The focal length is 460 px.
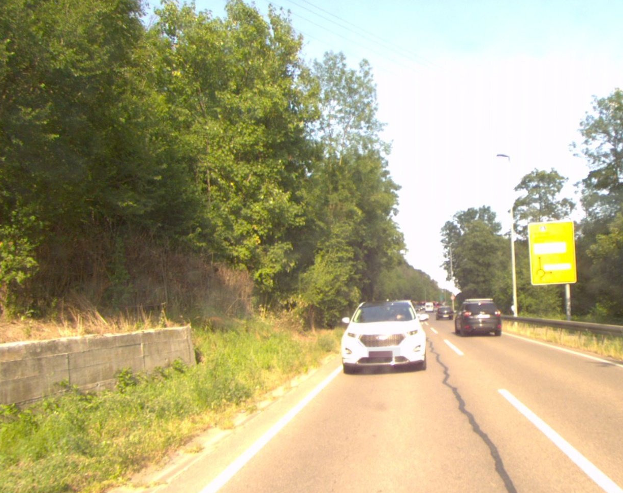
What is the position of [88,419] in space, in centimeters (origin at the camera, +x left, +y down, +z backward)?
(269, 219, -622)

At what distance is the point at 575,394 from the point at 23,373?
7.98 m

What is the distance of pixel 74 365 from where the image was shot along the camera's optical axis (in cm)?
716

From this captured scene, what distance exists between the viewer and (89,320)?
409 inches

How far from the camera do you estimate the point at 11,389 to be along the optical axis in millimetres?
6131

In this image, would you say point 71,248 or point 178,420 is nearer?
point 178,420

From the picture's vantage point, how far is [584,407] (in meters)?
6.11

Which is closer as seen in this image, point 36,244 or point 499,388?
point 499,388

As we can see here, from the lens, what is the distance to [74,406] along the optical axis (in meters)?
7.05

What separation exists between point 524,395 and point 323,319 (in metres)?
17.4

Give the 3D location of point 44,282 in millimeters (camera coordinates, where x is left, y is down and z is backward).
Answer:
(4760, 761, -9783)

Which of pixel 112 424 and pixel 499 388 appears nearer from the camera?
pixel 112 424

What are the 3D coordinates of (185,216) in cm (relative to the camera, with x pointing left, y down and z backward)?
(367, -82, -1570)

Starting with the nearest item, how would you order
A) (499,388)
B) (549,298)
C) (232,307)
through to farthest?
(499,388), (232,307), (549,298)

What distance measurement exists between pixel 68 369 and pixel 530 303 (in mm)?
37095

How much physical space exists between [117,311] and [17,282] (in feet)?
7.51

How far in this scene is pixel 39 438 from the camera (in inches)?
198

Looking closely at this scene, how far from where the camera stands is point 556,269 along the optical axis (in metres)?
23.1

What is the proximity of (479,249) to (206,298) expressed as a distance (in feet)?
226

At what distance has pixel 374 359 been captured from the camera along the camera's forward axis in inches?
379

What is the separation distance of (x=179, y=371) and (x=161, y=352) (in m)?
0.73

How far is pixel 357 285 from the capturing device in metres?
32.0

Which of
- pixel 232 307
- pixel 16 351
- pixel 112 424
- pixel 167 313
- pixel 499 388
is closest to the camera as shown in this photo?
pixel 112 424
